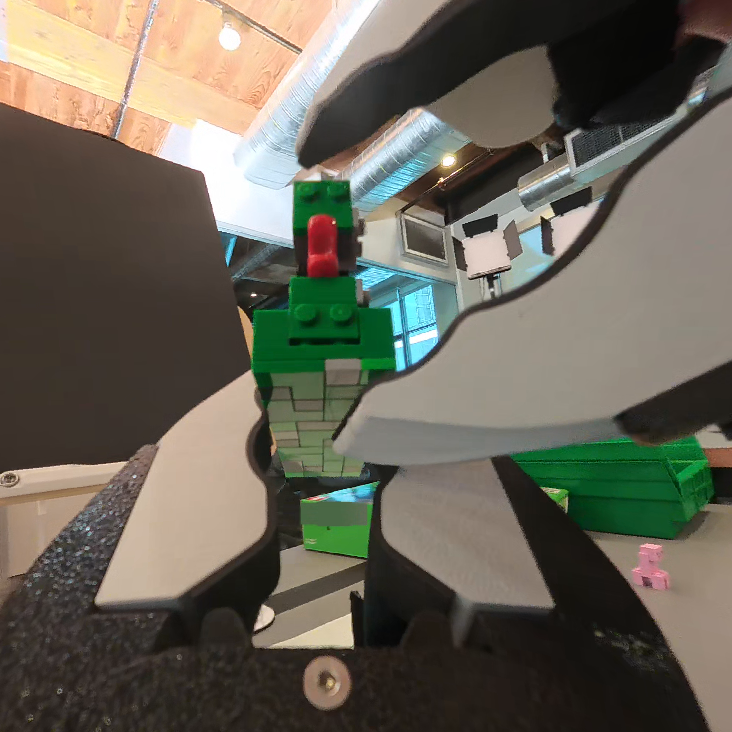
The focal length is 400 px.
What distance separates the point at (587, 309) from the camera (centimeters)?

5.9 cm

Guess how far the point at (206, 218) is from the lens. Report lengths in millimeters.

571 mm

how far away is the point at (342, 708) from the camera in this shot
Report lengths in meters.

0.044 m

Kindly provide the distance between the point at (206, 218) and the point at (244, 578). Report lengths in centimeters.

60.0 cm

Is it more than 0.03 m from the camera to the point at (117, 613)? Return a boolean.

true

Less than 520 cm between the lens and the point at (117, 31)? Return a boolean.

true

